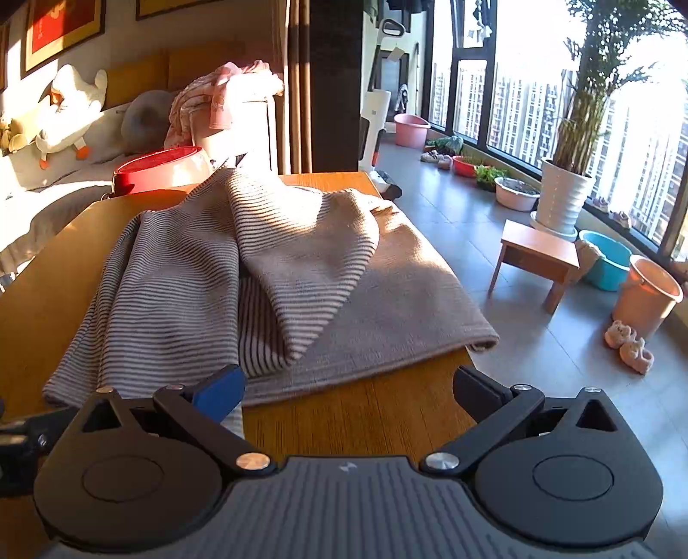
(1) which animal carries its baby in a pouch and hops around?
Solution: a kangaroo does that.
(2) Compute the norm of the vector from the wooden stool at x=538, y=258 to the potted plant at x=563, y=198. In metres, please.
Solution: Estimated: 0.66 meters.
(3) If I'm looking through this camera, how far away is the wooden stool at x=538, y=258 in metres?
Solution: I'd estimate 1.02 meters.
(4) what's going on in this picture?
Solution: a robot gripper is in front of a wooden table with a striped piece of clothing or cloth on it, in a sunny home with a sofa and big windows.
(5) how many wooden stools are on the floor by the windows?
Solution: just one
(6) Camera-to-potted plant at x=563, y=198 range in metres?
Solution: Roughly 1.34 meters from the viewpoint.
